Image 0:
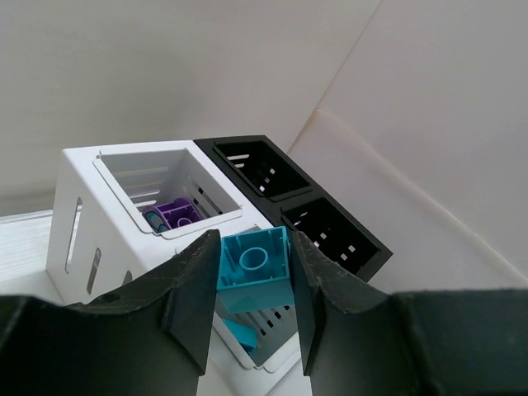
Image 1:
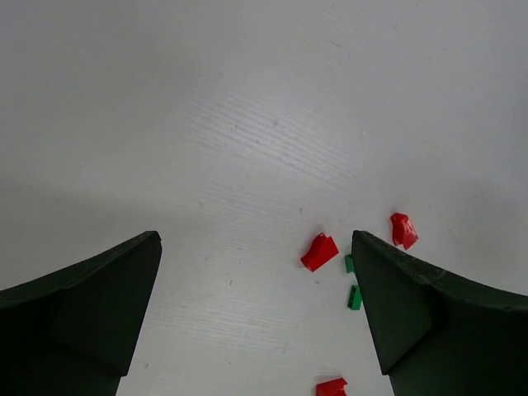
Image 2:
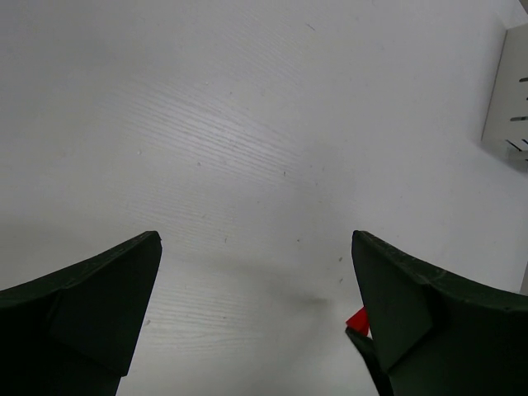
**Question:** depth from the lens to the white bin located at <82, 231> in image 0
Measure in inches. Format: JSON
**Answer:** {"answer_in": 8.2}

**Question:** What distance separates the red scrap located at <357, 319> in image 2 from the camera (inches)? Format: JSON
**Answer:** {"answer_in": 13.0}

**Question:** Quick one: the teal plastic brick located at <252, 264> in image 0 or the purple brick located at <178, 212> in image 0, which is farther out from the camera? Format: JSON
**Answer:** {"answer": "purple brick"}

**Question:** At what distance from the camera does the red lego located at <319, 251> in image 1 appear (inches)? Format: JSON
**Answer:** {"answer_in": 11.3}

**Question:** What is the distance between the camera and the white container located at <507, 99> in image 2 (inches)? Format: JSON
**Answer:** {"answer_in": 19.7}

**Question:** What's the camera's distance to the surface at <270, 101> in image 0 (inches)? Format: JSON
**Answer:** {"answer_in": 18.1}

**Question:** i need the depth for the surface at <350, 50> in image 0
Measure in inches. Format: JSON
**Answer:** {"answer_in": 19.2}

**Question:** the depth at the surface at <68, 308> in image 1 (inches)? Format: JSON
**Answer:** {"answer_in": 3.3}

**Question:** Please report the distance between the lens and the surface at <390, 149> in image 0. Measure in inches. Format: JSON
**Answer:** {"answer_in": 18.7}

